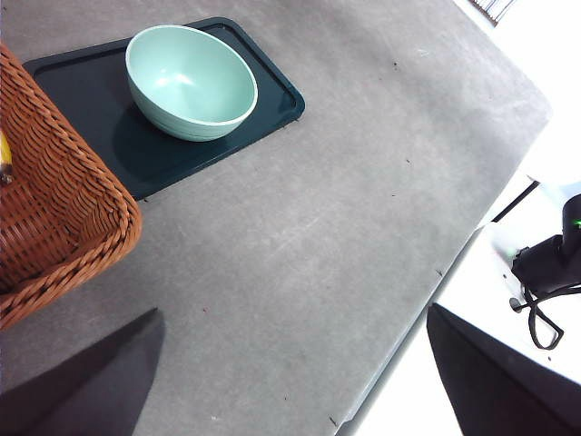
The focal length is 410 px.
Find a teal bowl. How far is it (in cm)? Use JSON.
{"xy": [192, 85], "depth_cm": 43.8}
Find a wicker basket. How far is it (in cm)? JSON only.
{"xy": [71, 220], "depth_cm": 31.0}
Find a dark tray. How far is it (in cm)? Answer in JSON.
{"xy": [83, 81], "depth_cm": 39.3}
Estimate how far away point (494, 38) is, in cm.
88.8
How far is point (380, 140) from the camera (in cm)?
55.2
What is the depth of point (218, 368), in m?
0.325
